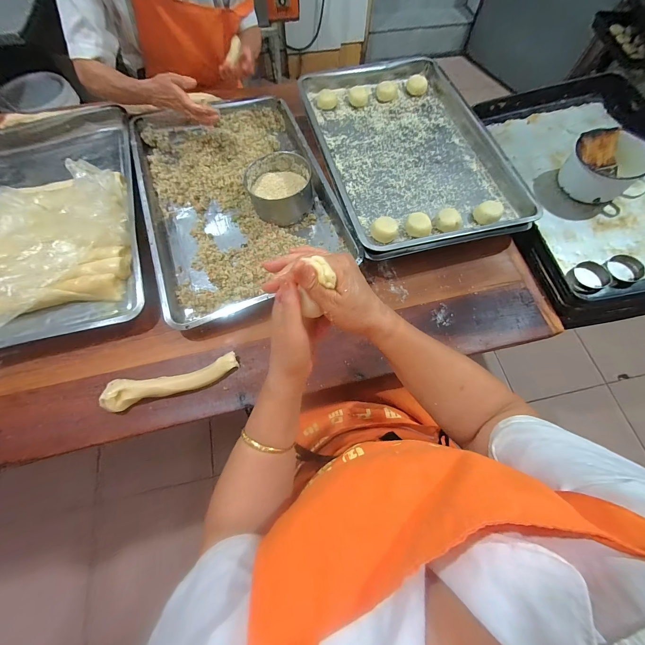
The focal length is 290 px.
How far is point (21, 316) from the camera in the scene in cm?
54.4

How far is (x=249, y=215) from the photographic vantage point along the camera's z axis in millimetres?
641

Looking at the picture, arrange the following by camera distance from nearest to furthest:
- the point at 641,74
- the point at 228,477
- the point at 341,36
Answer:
the point at 228,477 < the point at 641,74 < the point at 341,36

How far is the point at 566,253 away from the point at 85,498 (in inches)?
68.25

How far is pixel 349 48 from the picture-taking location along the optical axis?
1.825 m

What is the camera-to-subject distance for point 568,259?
626 millimetres

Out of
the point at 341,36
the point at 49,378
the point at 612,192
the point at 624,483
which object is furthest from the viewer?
the point at 341,36

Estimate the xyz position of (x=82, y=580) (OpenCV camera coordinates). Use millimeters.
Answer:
(-982, 1056, 1168)

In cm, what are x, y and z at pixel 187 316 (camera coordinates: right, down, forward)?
(-26.7, -1.2, 56.3)

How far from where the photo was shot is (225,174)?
0.680m

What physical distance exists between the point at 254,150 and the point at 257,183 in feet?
0.462

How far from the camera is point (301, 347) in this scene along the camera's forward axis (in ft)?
1.012

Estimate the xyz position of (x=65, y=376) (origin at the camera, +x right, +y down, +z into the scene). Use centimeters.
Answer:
(-48.4, 10.1, 53.7)

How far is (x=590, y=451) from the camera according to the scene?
0.764 ft

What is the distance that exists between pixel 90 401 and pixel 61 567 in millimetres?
1259

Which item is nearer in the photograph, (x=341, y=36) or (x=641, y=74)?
(x=641, y=74)

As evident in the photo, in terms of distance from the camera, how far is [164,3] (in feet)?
2.258

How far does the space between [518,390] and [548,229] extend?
3.583ft

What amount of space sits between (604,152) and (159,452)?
5.726ft

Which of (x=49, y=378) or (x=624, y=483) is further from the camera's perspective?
(x=49, y=378)

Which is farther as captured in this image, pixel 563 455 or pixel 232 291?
pixel 232 291

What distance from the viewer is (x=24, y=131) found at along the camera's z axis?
754 mm

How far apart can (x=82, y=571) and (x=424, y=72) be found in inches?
85.01
